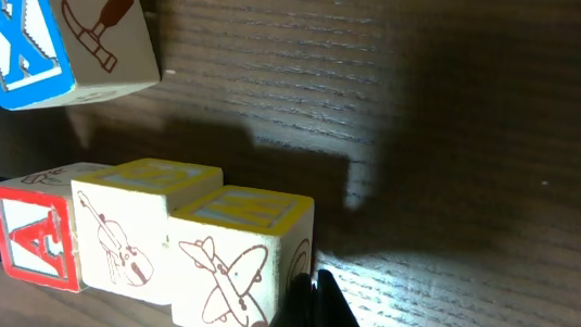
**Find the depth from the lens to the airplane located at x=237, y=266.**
8.0 centimeters

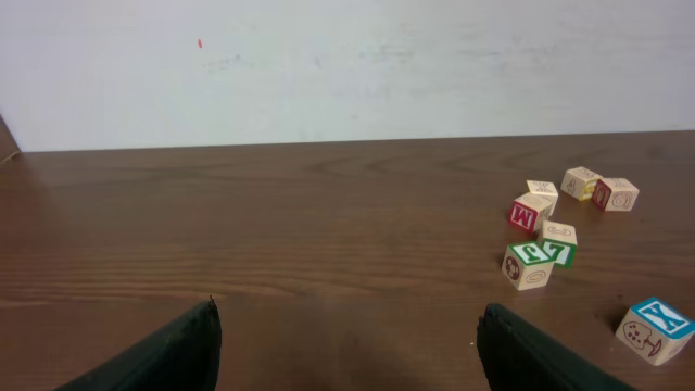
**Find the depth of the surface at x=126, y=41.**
51.5 centimeters

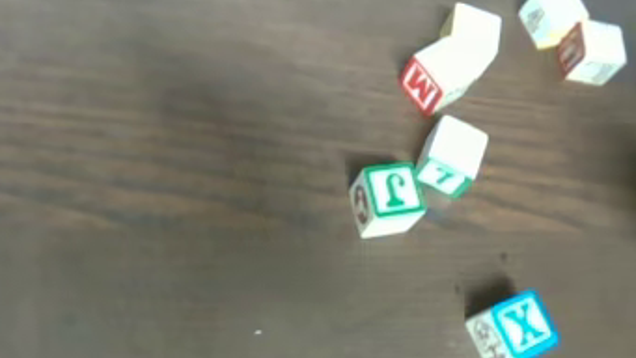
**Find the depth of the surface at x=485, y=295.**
33.8 centimeters

